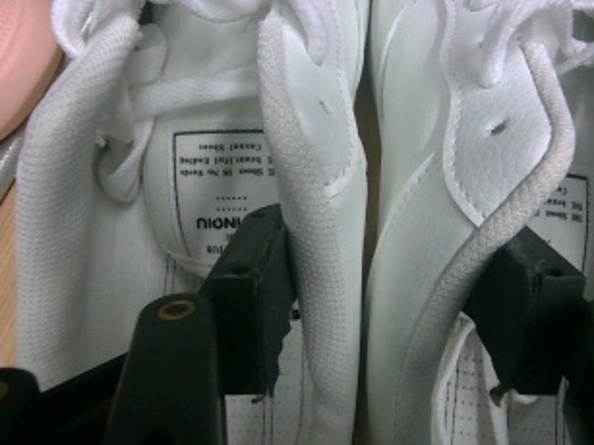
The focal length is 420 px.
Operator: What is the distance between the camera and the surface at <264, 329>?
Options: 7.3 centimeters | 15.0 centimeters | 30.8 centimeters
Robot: 7.3 centimeters
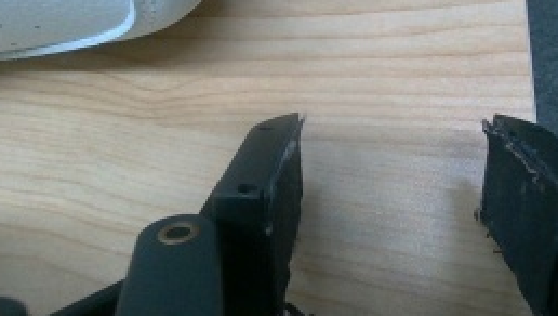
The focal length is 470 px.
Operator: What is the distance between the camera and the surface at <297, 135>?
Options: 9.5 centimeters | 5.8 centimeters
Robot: 9.5 centimeters
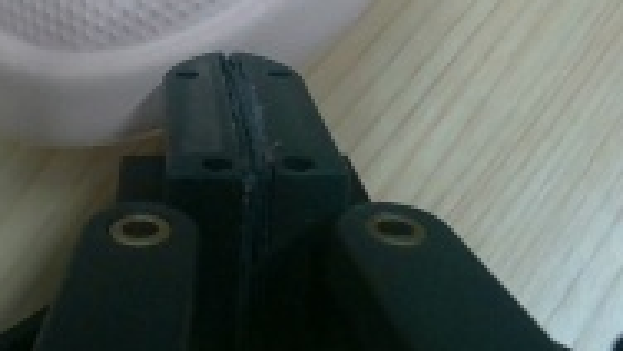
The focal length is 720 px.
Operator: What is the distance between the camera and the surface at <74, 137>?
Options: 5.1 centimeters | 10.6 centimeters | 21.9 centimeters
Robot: 10.6 centimeters
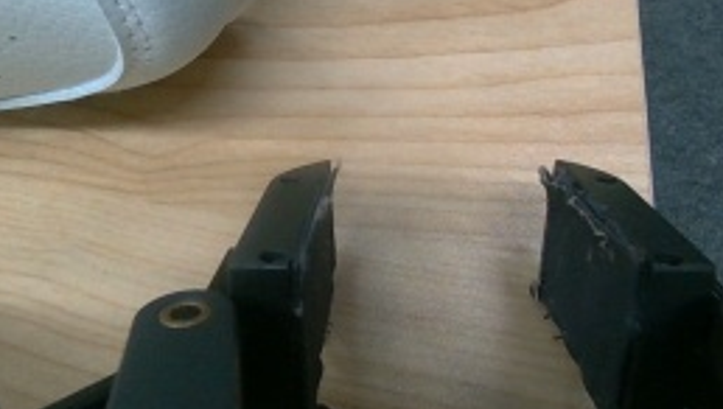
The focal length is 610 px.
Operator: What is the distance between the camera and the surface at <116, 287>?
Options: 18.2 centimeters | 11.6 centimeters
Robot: 11.6 centimeters
